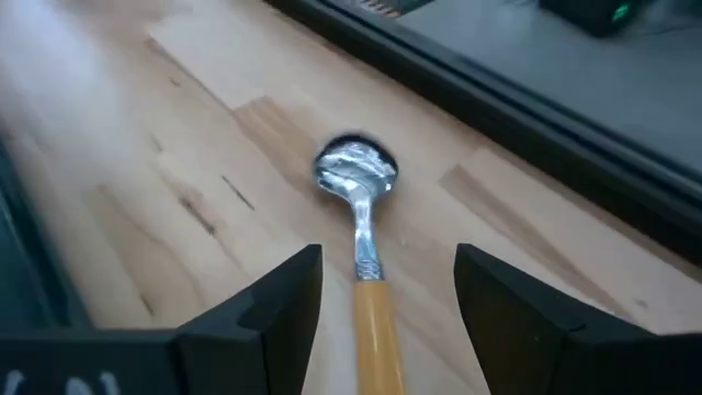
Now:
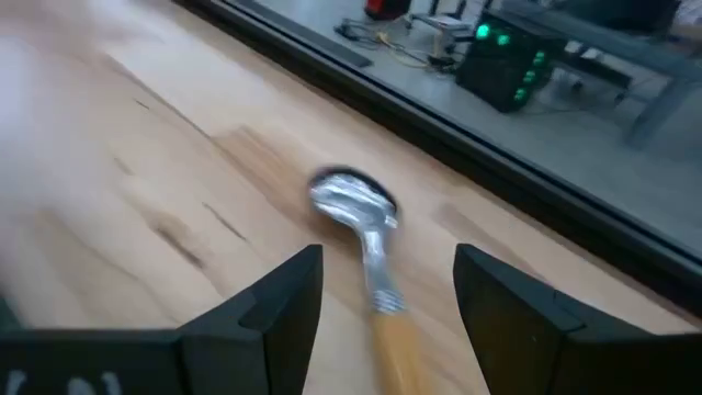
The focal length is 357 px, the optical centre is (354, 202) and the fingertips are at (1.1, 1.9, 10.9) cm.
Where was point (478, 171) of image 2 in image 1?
[498, 129]
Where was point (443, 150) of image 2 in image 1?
[462, 107]
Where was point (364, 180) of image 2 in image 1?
[372, 146]
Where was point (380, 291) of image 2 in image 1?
[367, 260]
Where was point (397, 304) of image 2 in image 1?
[381, 274]
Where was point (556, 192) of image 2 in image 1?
[585, 155]
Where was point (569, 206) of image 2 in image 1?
[596, 168]
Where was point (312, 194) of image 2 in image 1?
[318, 163]
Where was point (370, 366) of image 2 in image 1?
[351, 330]
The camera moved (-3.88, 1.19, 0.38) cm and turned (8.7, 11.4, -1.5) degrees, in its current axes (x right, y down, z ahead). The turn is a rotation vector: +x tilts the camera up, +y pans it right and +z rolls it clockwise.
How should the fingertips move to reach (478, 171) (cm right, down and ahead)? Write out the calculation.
Same point in image 1: (498, 129)
Lens distortion: small
With the camera's turn undone = (498, 129) rotated by (-8.7, -11.4, 1.5) degrees = (420, 189)
Disparity in x = 420 - 478 = -58 px
Pixels from centre = 420 - 354 = 66 px
Depth = (focal length × move right - pixels from centre × move ahead) / disparity = (357 × (-3.88) - 66 × 0.38) / (-58) = (-1385.16 - 25.08) / (-58) = -1410.24 / (-58) = 24.3 cm
Right of the camera = (x - centre x) × depth / focal length = (478 - 354) × 24.3 / 357 = 8.4 cm
Down from the camera = (y - centre y) × depth / focal length = (171 - 202) × 24.3 / 357 = -2.1 cm
From the fingertips = (right, down, depth) - fingertips = (8.4, -2.1, 24.3) - (1.1, 1.9, 10.9) = (7.3, -4.0, 13.4) cm
If I closed now, would that point be between the fingertips? no
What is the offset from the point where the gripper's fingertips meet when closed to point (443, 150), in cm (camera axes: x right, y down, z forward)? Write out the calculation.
Same point in image 1: (462, 107)
Lens distortion: small
With the camera's turn undone = (462, 107) rotated by (-8.7, -11.4, 1.5) degrees = (388, 168)
Disparity in x = 388 - 443 = -55 px
Pixels from centre = 388 - 354 = 34 px
Depth = (focal length × move right - pixels from centre × move ahead) / disparity = (357 × (-3.88) - 34 × 0.38) / (-55) = (-1385.16 - 12.92) / (-55) = -1398.08 / (-55) = 25.4 cm
Right of the camera = (x - centre x) × depth / focal length = (443 - 354) × 25.4 / 357 = 6.3 cm
Down from the camera = (y - centre y) × depth / focal length = (150 - 202) × 25.4 / 357 = -3.7 cm
From the fingertips = (right, down, depth) - fingertips = (6.3, -3.7, 25.4) - (1.1, 1.9, 10.9) = (5.2, -5.6, 14.5) cm
If I closed now, would that point be between the fingertips? no
